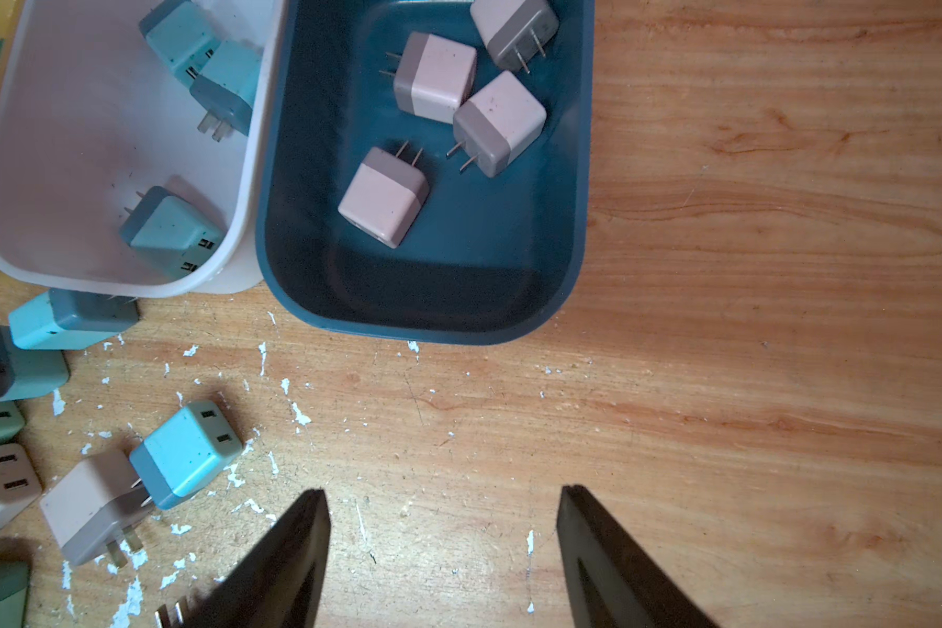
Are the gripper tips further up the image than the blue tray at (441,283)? no
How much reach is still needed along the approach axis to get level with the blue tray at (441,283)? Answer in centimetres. 15.4
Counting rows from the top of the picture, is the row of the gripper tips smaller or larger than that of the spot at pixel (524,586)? smaller
